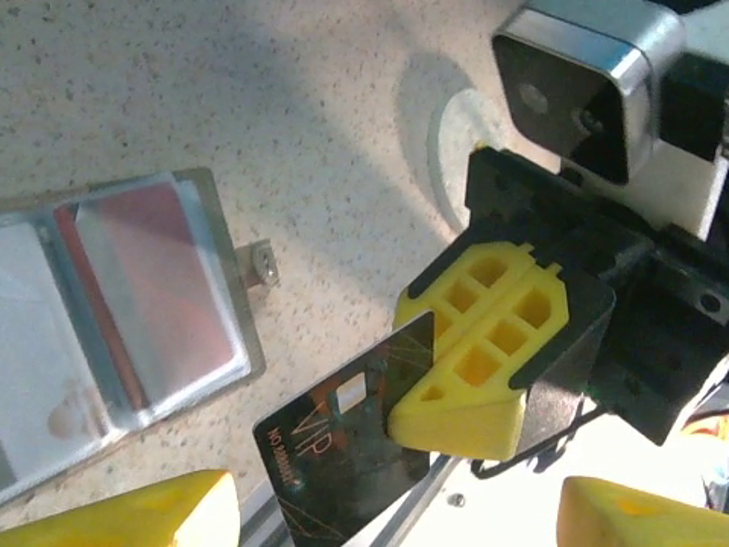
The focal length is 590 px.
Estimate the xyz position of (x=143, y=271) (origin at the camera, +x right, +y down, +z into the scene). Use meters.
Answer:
(-0.091, -0.001, 0.247)

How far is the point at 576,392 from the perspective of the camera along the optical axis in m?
0.175

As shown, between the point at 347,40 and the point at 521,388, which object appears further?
the point at 347,40

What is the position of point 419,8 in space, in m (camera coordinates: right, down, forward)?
(0.040, -0.193, 0.432)

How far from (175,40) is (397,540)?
0.301 meters

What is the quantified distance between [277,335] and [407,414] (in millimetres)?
157

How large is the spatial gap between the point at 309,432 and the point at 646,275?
11.1 centimetres

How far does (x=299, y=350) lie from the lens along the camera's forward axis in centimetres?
31.7

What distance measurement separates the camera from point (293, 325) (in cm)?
31.5

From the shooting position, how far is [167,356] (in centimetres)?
25.1

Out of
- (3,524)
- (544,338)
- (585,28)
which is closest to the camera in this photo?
(585,28)

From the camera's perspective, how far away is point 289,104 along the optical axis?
33.1cm

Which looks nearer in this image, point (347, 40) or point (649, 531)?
point (649, 531)

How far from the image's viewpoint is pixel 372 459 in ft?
0.552

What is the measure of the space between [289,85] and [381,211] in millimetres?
95

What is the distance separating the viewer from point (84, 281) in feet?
0.754

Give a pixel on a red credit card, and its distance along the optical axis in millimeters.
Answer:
[158, 289], 252 millimeters

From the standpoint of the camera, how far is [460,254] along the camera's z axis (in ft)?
0.602
